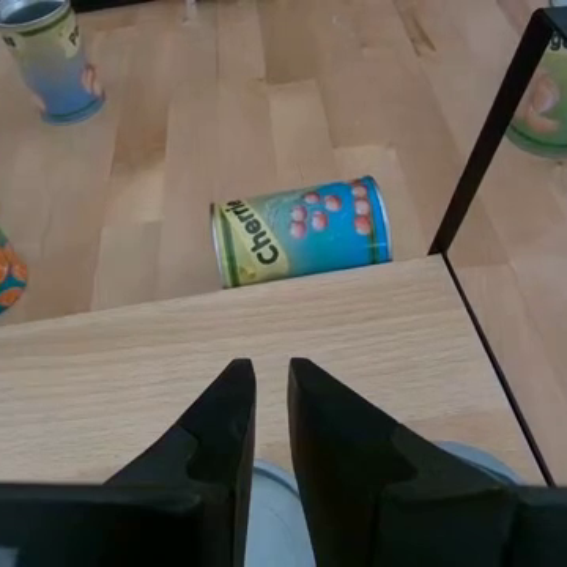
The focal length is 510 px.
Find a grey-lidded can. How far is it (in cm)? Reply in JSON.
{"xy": [35, 22], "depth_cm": 41.3}
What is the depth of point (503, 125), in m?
0.217
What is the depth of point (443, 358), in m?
0.250
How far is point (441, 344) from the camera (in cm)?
25.5
